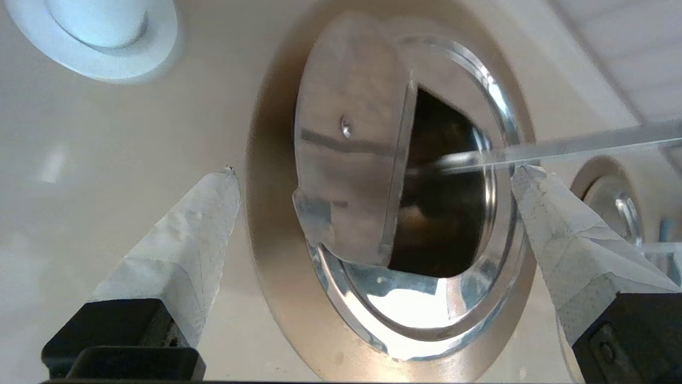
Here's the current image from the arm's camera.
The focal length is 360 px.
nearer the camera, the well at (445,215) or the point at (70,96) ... The point at (70,96).
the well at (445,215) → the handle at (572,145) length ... 4.4 in.
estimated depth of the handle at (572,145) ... 11.0 in.
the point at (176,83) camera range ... 7.0 in.
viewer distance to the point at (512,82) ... 13.7 in.
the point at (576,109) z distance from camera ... 17.1 in.
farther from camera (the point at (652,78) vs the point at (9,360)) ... The point at (652,78).
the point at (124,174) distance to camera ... 6.3 in.
